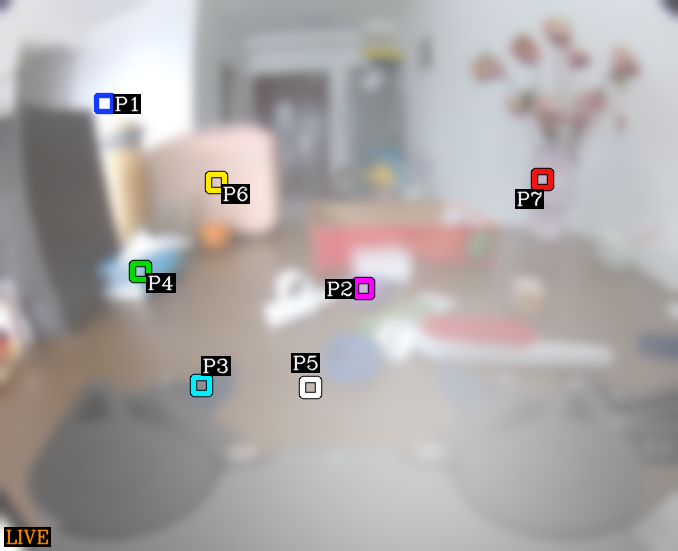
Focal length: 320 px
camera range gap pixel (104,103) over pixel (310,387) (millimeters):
1856
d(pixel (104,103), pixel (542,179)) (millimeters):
3537
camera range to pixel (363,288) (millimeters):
400
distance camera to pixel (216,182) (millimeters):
608
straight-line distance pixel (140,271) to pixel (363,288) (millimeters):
316
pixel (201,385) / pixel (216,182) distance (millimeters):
595
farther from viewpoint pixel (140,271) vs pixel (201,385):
pixel (140,271)
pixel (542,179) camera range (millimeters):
632
